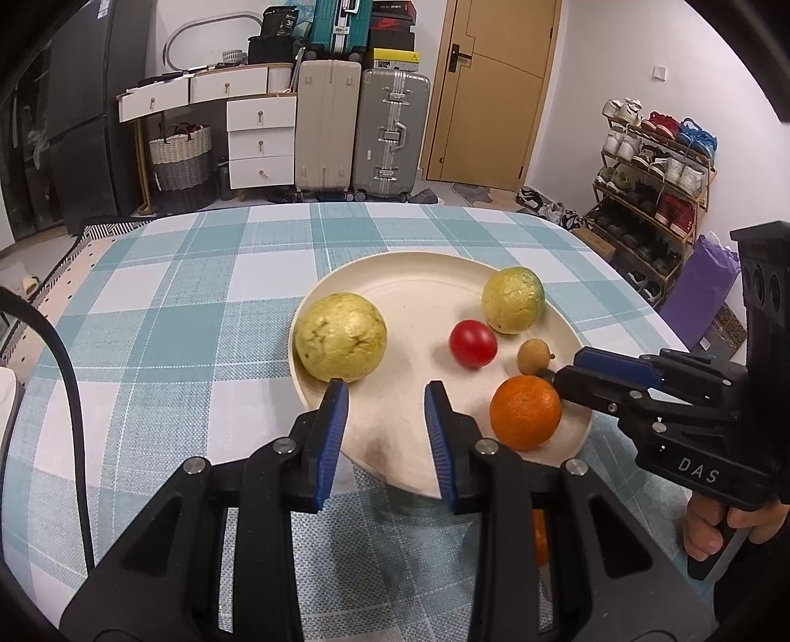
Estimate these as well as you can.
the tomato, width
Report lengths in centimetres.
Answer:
approximately 3.8 centimetres
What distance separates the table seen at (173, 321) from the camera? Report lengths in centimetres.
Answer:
approximately 22.5 centimetres
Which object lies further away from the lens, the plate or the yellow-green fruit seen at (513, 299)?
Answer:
the plate
